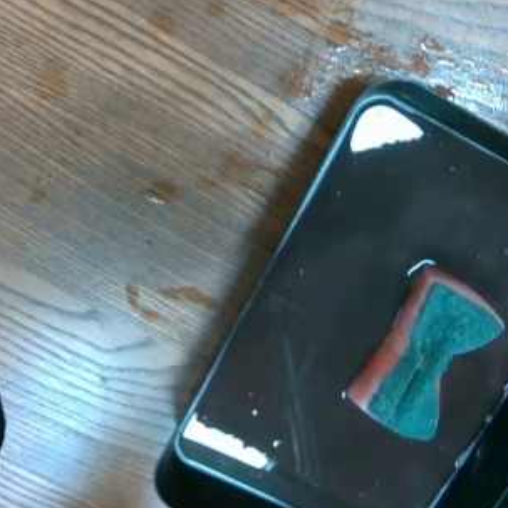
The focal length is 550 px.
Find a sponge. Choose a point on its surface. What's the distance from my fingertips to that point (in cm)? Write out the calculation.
Where the fingertips would meet: pixel (262, 405), depth ~ 9.5 cm
Sponge: pixel (450, 322), depth ~ 32.7 cm
Forward = object depth - fingertip depth = 32.7 - 9.5 = 23.2 cm
Right of the fingertips ~ 11.1 cm
Down from the fingertips ~ 3.2 cm
Total distance = sqrt(forward**2 + right**2 + down**2) = sqrt(23.2**2 + 11.1**2 + 3.2**2) = 25.9 cm
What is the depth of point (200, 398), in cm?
33.5
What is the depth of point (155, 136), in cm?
30.7
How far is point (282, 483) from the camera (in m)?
0.350
